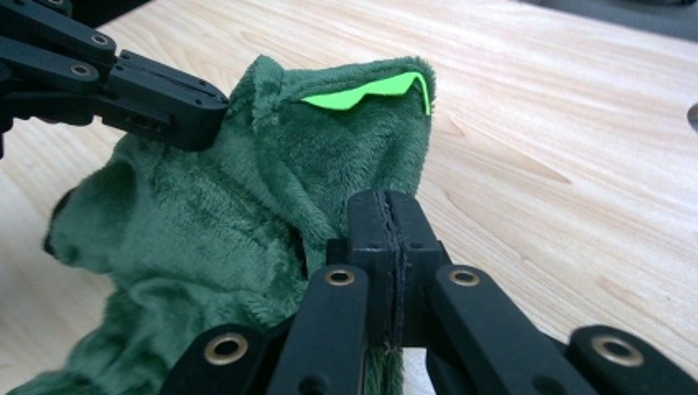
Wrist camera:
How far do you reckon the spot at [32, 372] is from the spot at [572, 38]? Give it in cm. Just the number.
43.2
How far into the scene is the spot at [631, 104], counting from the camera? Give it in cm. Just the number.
24.8
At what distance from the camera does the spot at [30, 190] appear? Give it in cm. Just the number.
26.0
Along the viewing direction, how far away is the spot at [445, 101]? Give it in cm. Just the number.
27.0
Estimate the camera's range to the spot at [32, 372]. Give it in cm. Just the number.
18.1
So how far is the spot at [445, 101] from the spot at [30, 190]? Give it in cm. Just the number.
31.4
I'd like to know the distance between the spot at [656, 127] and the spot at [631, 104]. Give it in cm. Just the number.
2.4
